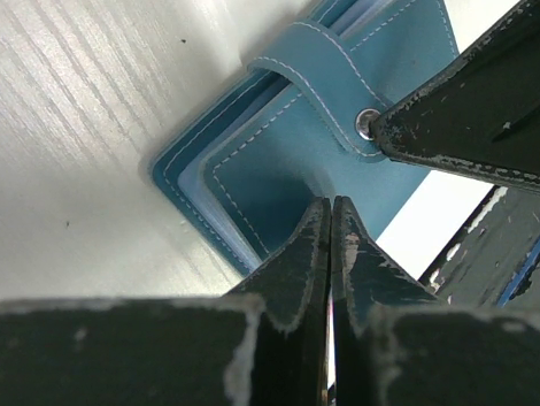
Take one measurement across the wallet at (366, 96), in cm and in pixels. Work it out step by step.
Physical size ≈ 11.2 cm
Edges: (215, 248), (448, 15)
Apparent size = sqrt((448 - 215)^2 + (248 - 15)^2) = 330 px
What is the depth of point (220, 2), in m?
0.142
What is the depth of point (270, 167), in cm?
13.6
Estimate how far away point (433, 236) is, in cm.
23.0
